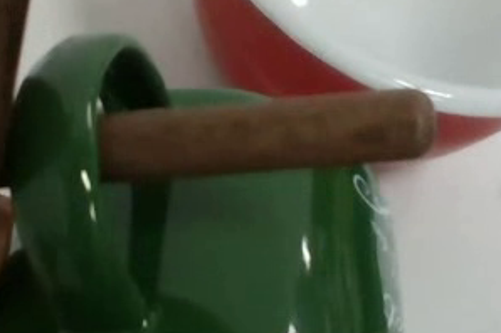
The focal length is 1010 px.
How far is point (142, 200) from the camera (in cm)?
16.4
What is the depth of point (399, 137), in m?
0.138
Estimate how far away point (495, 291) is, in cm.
35.0
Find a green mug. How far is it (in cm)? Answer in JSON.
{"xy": [236, 288], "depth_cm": 15.2}
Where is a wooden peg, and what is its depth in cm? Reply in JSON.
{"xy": [263, 135], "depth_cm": 14.4}
